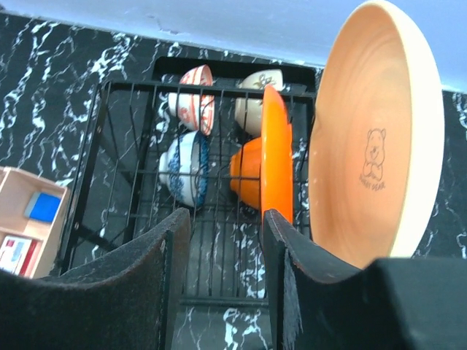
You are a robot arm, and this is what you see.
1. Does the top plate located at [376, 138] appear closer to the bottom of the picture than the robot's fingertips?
no
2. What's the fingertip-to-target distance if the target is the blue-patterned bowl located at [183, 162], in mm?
295
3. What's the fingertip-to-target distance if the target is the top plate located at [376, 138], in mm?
138
